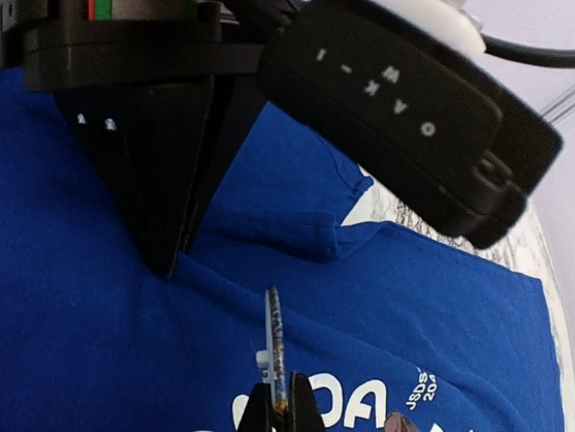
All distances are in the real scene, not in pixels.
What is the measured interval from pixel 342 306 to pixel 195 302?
80mm

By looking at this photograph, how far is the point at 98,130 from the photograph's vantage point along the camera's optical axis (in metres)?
0.108

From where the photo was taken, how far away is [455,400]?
0.656 feet

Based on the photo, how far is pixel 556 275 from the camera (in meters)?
0.474

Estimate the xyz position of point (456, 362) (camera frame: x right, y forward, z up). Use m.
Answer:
(0.121, 0.218, -0.102)

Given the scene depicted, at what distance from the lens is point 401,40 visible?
4.8cm

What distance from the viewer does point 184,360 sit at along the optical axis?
0.416 ft

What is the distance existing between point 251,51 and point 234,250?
9.5 cm

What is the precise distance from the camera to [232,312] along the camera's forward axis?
14.9 cm

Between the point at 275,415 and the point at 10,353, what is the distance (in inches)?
3.66

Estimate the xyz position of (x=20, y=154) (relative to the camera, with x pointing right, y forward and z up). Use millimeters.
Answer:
(-112, 119, 26)

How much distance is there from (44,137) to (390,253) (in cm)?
20.8

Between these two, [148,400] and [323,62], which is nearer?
[323,62]

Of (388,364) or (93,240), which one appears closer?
(93,240)

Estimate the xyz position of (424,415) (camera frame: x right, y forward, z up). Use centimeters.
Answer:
(8.4, 18.0, -11.9)

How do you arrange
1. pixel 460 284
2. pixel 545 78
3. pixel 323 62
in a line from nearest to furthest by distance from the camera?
pixel 323 62, pixel 460 284, pixel 545 78

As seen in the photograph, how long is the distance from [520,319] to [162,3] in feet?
1.301

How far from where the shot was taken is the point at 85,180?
0.135 m

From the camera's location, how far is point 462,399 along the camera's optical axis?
0.204 metres

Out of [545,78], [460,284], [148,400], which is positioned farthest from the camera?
[545,78]

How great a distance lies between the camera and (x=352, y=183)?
0.762 feet

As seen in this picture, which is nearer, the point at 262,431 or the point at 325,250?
the point at 262,431

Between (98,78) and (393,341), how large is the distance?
194 millimetres
